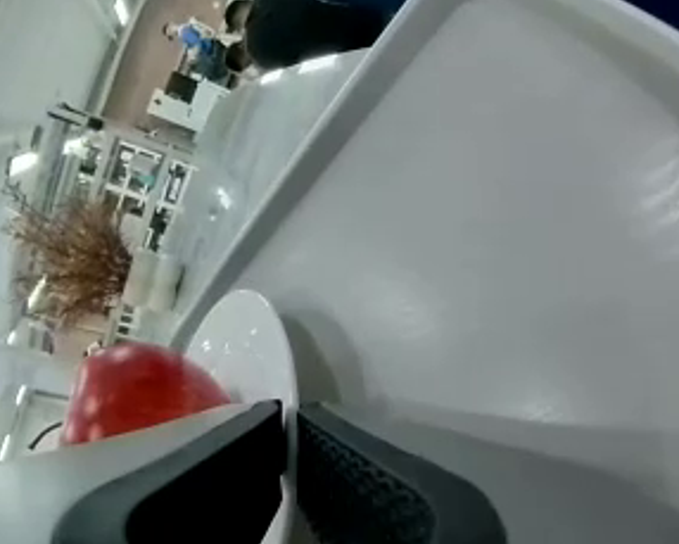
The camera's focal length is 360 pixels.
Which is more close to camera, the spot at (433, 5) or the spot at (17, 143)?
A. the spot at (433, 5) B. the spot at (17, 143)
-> A. the spot at (433, 5)
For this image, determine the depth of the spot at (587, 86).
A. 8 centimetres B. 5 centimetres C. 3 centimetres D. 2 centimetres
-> A. 8 centimetres
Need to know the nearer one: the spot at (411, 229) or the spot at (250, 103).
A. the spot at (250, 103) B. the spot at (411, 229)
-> B. the spot at (411, 229)
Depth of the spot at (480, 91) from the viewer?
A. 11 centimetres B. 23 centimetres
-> A. 11 centimetres
